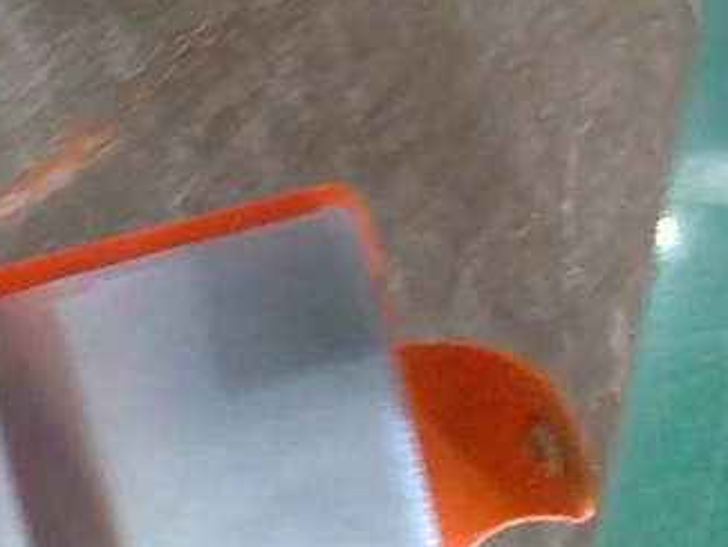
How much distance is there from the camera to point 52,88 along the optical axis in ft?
0.457

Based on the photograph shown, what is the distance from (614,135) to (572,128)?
0.148 feet

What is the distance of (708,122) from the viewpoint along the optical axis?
82 millimetres

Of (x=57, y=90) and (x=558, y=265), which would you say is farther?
(x=558, y=265)

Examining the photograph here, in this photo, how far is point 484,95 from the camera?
27.7cm

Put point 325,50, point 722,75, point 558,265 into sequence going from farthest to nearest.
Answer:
point 558,265
point 325,50
point 722,75

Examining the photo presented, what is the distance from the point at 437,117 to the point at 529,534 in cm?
11.6

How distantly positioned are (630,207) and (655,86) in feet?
0.284

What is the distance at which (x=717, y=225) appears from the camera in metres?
0.086

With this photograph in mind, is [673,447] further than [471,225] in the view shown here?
No

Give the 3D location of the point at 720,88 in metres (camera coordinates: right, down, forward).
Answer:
(0.030, -0.016, 0.081)

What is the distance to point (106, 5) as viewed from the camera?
6.04 inches

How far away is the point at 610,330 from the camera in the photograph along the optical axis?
0.325 m

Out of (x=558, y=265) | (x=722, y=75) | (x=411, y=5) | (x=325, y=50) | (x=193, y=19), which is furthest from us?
(x=558, y=265)

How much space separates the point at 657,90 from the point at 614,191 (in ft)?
0.314

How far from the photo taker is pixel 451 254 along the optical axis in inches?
9.44

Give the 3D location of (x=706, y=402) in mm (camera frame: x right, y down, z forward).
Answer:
(33, 13, 91)

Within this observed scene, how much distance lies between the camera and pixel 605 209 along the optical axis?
344mm

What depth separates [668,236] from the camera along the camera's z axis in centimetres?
8.5

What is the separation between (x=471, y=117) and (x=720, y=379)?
183 millimetres

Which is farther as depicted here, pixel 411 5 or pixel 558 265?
pixel 558 265

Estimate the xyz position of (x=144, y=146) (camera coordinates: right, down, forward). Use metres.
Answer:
(-0.039, -0.023, 0.154)

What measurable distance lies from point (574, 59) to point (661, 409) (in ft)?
0.908
